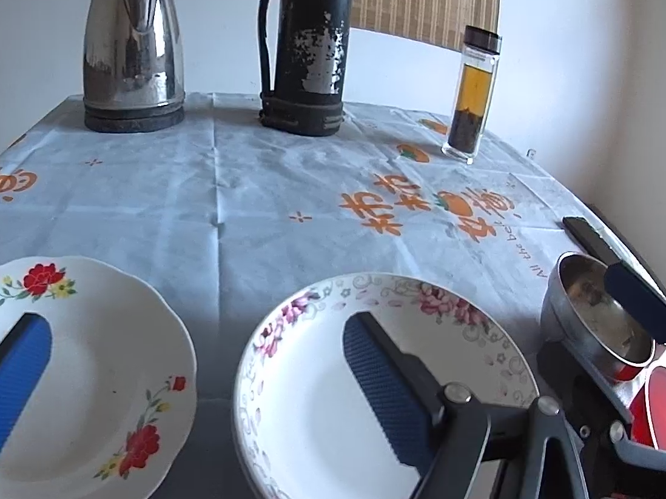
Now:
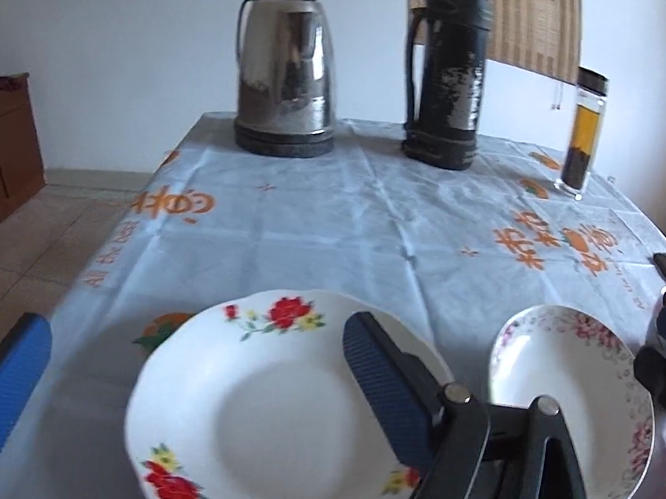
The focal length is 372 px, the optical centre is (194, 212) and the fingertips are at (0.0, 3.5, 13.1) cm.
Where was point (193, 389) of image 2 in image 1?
out of view
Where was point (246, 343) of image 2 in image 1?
[0, 308]
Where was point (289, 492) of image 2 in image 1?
[15, 457]
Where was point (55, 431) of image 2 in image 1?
out of view
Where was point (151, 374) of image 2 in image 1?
out of view
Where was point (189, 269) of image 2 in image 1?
out of view
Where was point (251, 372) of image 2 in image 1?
[2, 337]
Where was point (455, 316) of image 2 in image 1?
[257, 286]
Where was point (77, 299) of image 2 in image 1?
out of view
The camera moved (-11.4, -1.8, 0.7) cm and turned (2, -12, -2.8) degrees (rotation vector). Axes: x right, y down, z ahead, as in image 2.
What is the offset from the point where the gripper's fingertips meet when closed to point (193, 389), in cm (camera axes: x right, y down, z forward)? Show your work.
Same point in image 1: out of view, so can't triangulate
Depth: about 19.3 cm
Right of the camera: about 0.0 cm
Down from the camera: about 10.0 cm
Offset = (right, down, depth) - fingertips = (0.0, 10.0, 19.3) - (0.0, 3.5, 13.1) = (0.0, 6.5, 6.2) cm
Is that point where the fingertips would close? no
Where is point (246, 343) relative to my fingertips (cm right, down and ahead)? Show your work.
Same point in image 1: (0, 308)
Lens distortion: too large to triangulate
Depth: about 22.0 cm
Right of the camera: about 3.2 cm
Down from the camera: about 8.2 cm
Offset = (right, down, depth) - fingertips = (3.2, 8.2, 22.0) - (0.0, 3.5, 13.1) = (3.2, 4.7, 8.9) cm
Is that point where the fingertips would close? no
